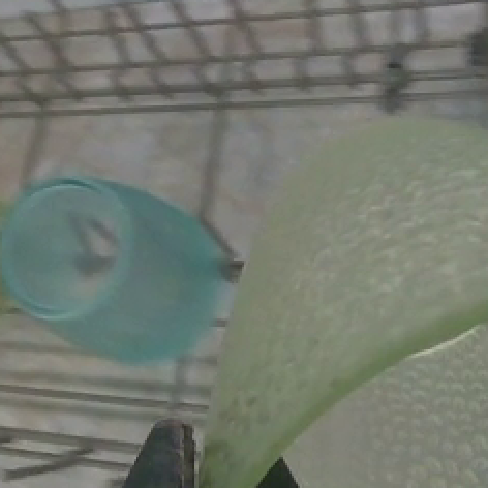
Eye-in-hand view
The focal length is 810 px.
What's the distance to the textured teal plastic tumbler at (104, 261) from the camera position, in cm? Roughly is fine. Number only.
29
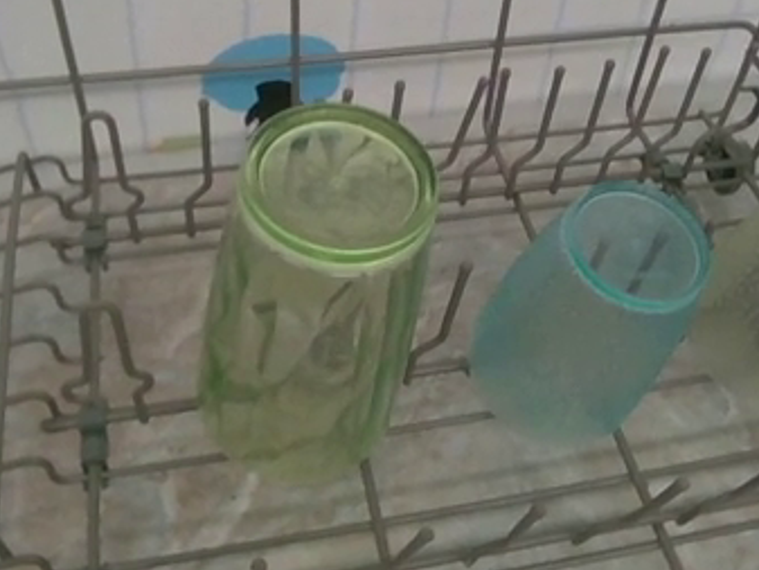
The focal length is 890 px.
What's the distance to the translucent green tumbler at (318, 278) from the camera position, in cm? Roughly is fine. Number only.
26
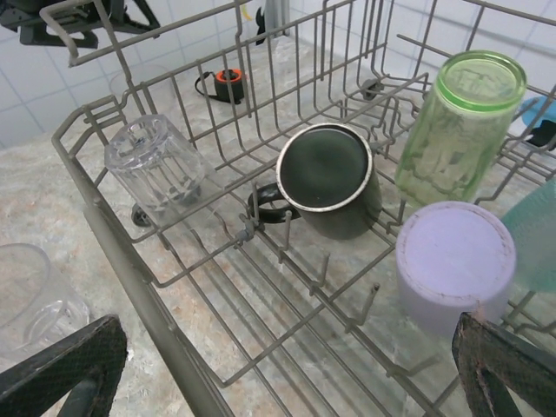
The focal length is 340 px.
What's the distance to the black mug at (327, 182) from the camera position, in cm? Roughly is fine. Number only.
28
